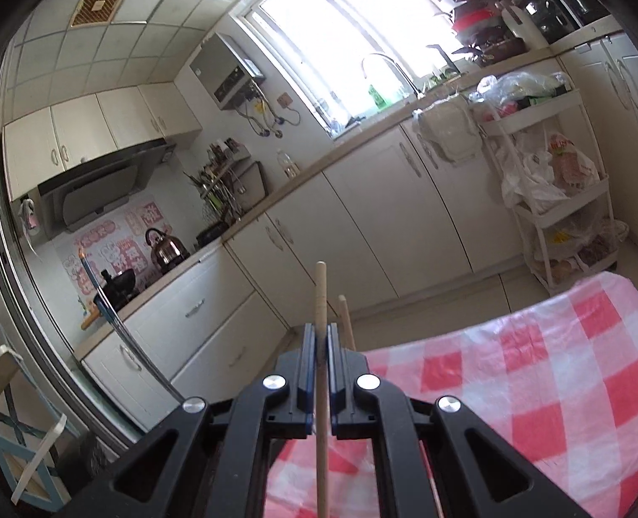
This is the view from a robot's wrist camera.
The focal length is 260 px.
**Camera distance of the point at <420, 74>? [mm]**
1111 mm

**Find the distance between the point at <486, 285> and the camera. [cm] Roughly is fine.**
94 cm

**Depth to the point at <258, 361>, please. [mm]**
1342 mm

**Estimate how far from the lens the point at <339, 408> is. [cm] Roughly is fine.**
7 cm

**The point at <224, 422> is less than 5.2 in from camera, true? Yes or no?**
yes

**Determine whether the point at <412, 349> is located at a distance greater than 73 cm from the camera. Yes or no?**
no

